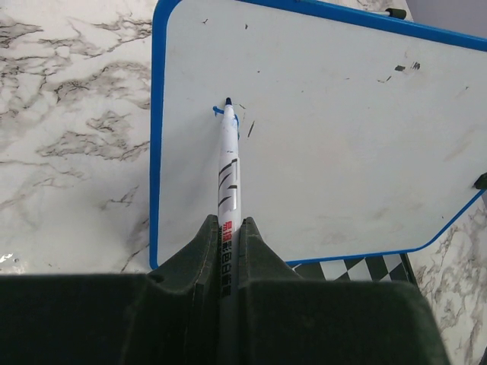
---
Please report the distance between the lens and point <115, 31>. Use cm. 26.3
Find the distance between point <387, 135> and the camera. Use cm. 20.3
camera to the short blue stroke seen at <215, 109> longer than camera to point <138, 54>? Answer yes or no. no
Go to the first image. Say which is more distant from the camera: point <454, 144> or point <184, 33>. point <454, 144>
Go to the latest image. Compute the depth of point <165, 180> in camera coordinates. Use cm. 18.1
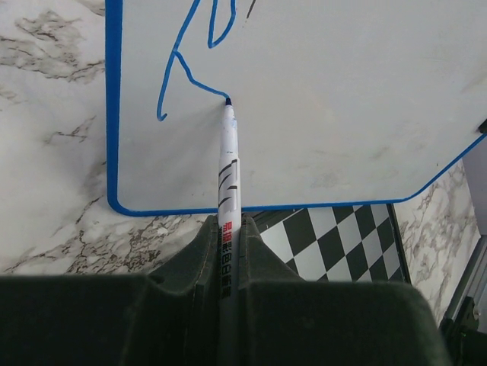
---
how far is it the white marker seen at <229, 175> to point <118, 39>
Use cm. 6.9
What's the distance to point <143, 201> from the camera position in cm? 18.9
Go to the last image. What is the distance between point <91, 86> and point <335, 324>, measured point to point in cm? 21.3
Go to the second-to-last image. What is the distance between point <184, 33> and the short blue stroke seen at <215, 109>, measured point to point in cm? 4.1
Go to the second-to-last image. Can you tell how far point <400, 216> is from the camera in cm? 28.1
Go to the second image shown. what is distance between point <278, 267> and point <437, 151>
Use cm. 23.4
